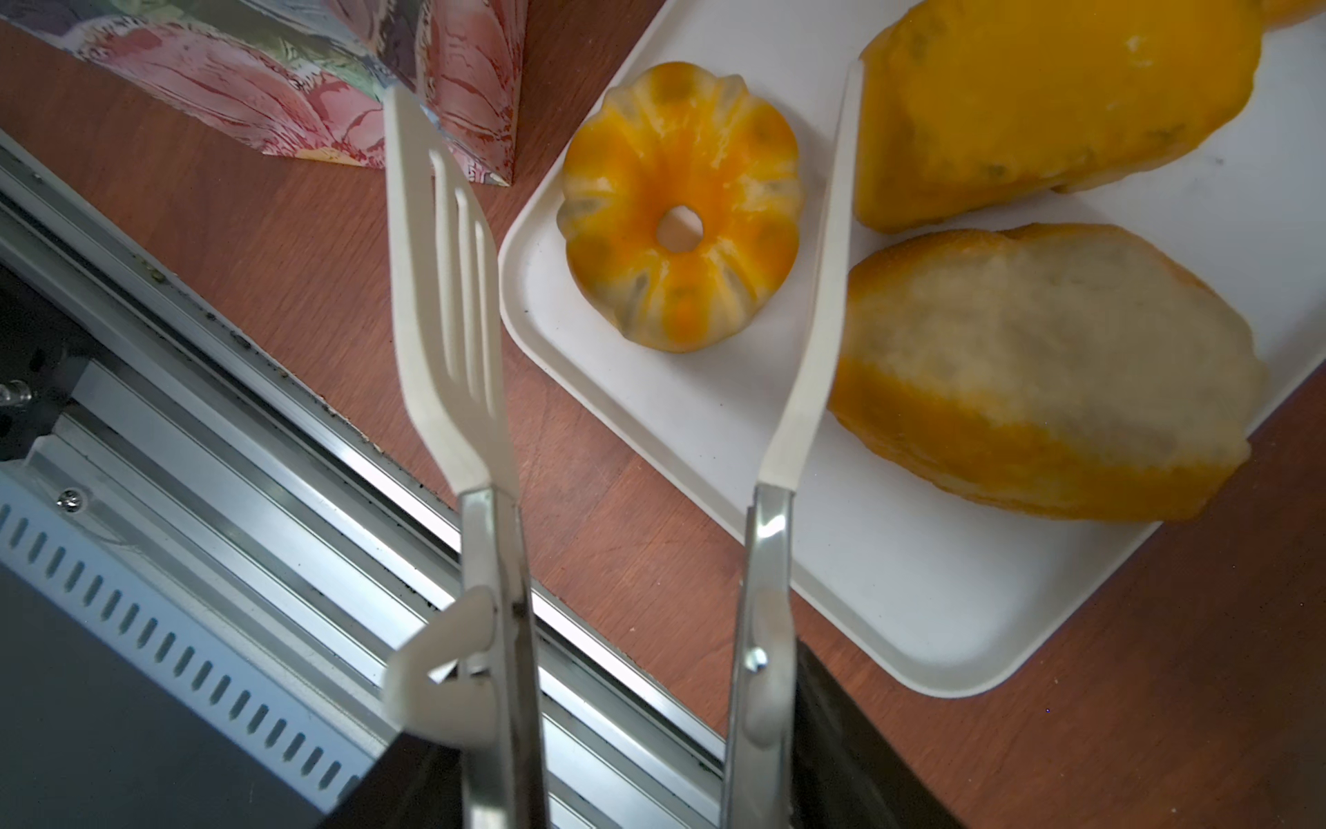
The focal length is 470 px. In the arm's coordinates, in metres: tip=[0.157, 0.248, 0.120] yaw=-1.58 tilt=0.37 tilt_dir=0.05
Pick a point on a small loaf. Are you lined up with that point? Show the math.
Small loaf: pixel (1052, 372)
Where the gripper would land: (649, 504)
Gap right in the picture ~ 0.117 m
Gap up in the picture ~ 0.056 m
Picture right, in the arm's axes = (cos(yaw), sin(yaw)) = (cos(-1.58), sin(-1.58)) = (-0.009, -1.000)
Picture up, in the arm's axes = (-sin(yaw), cos(yaw)) = (1.000, -0.009)
Move = gap right * picture right + gap up * picture up = 0.117 * (-0.009, -1.000) + 0.056 * (1.000, -0.009) = (0.055, -0.118) m
Goal = tip + move = (0.157, 0.248) + (0.055, -0.118) = (0.212, 0.130) m
Length of the move = sqrt(0.055**2 + (-0.118)**2) = 0.130 m
Lined up (within 0.02 m)? 0.130 >= 0.02, so no
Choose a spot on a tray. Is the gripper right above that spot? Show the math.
Tray: pixel (946, 582)
Where the gripper would land: (649, 504)
Gap right in the picture ~ 0.129 m
Gap up in the picture ~ -0.030 m
Picture right, in the arm's axes = (cos(yaw), sin(yaw)) = (cos(-1.58), sin(-1.58)) = (-0.009, -1.000)
Picture up, in the arm's axes = (-sin(yaw), cos(yaw)) = (1.000, -0.009)
Move = gap right * picture right + gap up * picture up = 0.129 * (-0.009, -1.000) + (-0.030) * (1.000, -0.009) = (-0.031, -0.129) m
Goal = tip + move = (0.157, 0.248) + (-0.031, -0.129) = (0.126, 0.119) m
Length of the move = sqrt((-0.031)**2 + (-0.129)**2) = 0.133 m
Lined up (within 0.02 m)? 0.133 >= 0.02, so no
